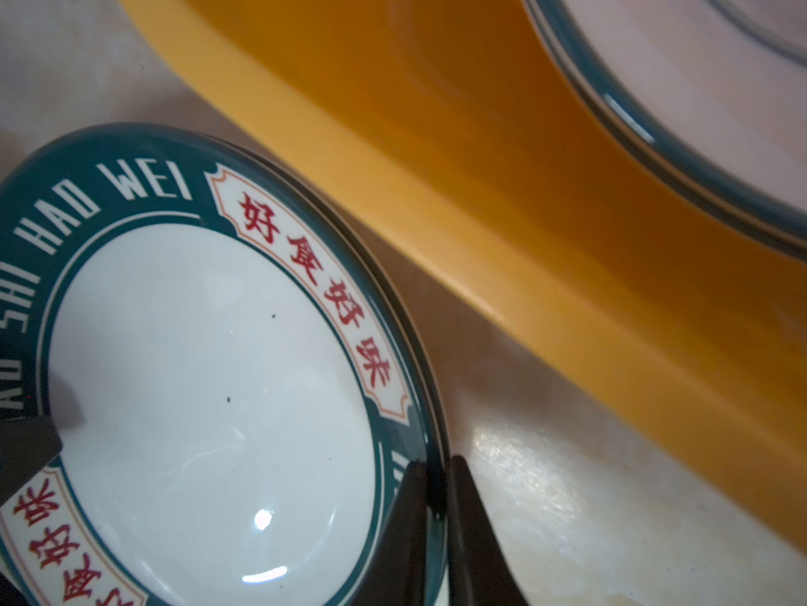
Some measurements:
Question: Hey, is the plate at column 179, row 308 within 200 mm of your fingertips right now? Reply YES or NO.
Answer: YES

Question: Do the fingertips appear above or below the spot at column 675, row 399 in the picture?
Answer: below

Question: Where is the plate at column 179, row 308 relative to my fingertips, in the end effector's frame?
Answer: left 84 mm; up 26 mm; forward 39 mm

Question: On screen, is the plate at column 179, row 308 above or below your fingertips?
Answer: above

